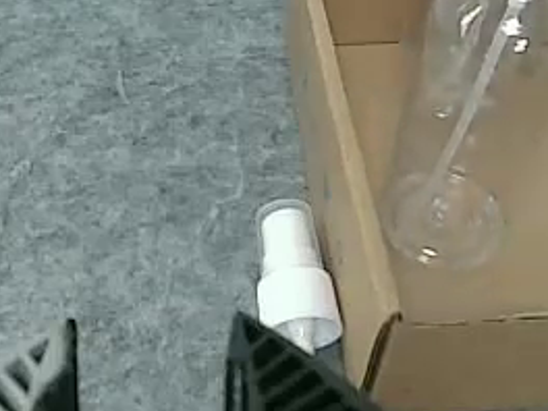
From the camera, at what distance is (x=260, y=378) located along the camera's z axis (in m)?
0.120

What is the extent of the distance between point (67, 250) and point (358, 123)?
113 mm

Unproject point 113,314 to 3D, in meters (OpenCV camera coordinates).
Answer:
(-0.049, 0.033, 0.282)

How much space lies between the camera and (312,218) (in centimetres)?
30.4

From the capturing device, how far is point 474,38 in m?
0.236

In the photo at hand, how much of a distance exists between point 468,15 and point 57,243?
146mm

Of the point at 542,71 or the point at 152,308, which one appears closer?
the point at 542,71

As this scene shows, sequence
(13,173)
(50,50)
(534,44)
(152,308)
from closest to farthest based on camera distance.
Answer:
(534,44)
(152,308)
(13,173)
(50,50)

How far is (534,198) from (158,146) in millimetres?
128

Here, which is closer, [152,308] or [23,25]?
[152,308]

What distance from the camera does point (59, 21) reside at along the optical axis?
14.56 inches

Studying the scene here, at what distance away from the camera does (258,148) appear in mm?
329

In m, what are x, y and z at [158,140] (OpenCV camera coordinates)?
(-0.041, -0.023, 0.330)

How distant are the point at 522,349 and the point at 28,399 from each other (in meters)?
0.160

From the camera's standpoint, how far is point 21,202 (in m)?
0.308

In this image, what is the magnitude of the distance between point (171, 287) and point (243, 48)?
0.379ft

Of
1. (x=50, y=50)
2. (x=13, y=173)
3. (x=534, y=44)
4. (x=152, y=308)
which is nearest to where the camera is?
(x=534, y=44)

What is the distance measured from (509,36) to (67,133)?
0.534 feet

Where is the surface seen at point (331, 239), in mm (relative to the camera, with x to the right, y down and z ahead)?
(17, 10, 278)

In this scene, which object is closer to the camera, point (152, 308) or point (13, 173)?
point (152, 308)

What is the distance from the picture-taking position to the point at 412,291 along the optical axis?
29.3 cm

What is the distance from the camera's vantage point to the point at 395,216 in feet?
1.010

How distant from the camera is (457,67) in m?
0.244
